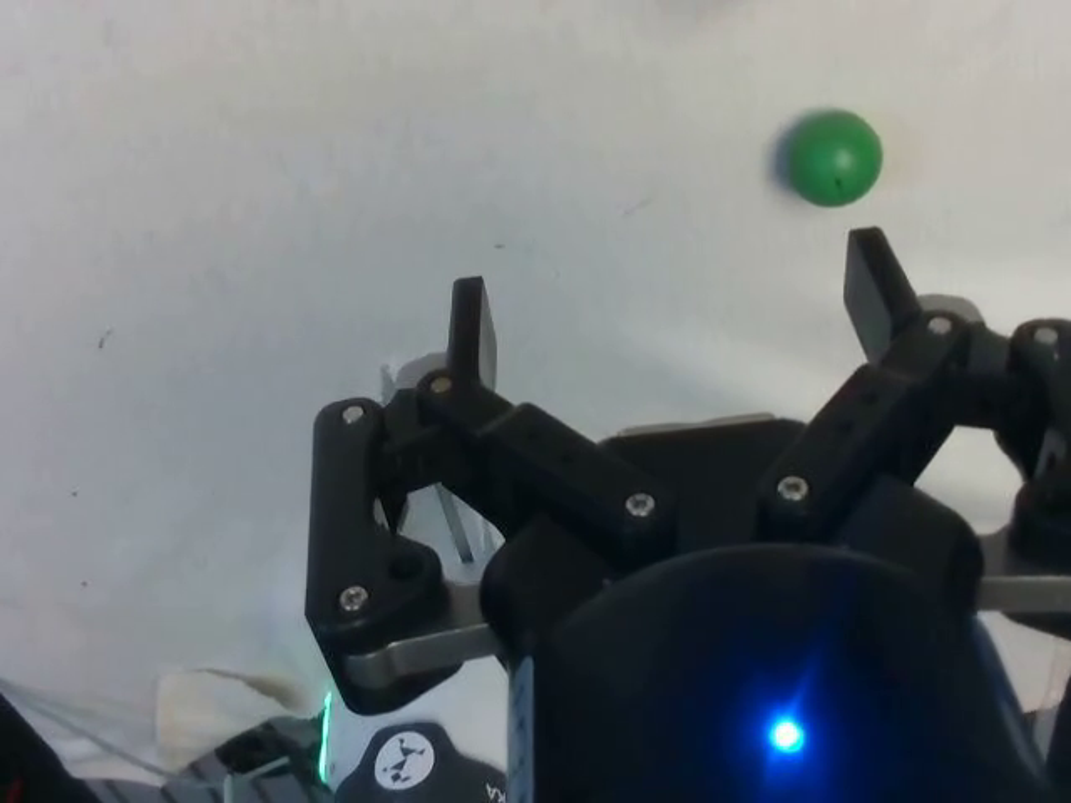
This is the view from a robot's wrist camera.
Does the ball at (832, 159) measure less than 100 millimetres from side to side? Write 1 for yes and 0 for no.
Answer:
1
